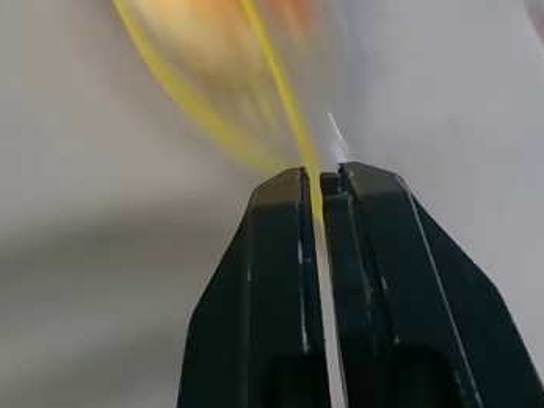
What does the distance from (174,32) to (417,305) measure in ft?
0.43

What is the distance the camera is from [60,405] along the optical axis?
0.470 feet

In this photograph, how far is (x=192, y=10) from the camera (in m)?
0.17

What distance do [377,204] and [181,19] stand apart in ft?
0.37

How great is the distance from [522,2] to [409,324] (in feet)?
1.13

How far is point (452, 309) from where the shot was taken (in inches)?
2.64

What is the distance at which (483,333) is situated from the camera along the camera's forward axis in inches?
2.58

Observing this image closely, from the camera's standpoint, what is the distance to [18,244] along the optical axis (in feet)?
0.51

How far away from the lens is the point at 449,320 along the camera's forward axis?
2.60 inches

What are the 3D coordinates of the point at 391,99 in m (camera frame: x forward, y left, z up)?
(0.250, -0.048, 0.043)

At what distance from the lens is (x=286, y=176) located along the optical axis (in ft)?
0.30

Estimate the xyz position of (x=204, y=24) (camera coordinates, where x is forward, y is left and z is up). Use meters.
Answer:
(0.172, 0.019, 0.051)

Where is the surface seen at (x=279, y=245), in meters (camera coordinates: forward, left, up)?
(0.076, -0.001, -0.005)

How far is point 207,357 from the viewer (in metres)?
0.07

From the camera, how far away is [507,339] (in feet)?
0.21
